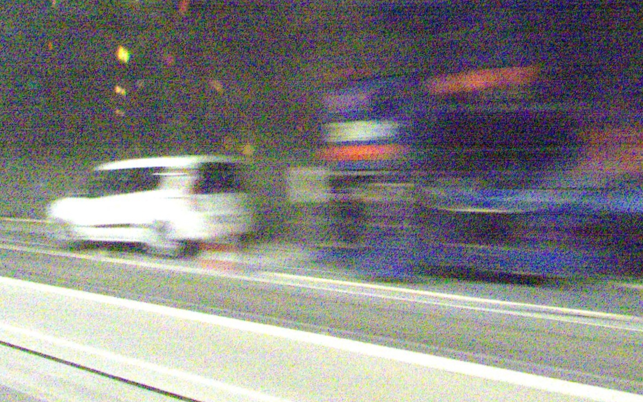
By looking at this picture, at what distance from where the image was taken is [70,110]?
1845cm

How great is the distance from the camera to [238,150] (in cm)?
1465

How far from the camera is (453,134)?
9.56 meters

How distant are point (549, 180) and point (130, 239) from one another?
782 centimetres

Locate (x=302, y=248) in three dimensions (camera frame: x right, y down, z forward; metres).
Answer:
(-0.35, 0.90, 11.68)

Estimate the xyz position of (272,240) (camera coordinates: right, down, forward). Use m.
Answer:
(-1.07, 0.85, 13.21)

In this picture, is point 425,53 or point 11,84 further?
point 11,84

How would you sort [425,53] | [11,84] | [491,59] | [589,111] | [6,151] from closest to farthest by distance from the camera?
[589,111] → [491,59] → [425,53] → [11,84] → [6,151]

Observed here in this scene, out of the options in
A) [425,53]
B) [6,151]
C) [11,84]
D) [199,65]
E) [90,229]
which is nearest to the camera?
[425,53]

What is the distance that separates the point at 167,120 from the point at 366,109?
28.6 feet

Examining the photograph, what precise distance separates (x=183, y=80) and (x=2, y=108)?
9.49 metres

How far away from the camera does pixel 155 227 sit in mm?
11115

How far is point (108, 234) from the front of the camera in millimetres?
11856

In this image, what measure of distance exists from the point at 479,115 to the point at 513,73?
1.26 meters

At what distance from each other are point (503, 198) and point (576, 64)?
2430mm

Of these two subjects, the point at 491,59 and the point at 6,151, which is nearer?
the point at 491,59

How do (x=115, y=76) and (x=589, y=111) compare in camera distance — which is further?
(x=115, y=76)

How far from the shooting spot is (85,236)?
1222cm

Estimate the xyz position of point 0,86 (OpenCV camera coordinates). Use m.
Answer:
(-10.41, -3.66, 19.92)

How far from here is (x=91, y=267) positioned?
395 inches

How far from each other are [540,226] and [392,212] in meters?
2.01

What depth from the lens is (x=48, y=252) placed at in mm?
11898

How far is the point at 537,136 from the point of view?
8.80m
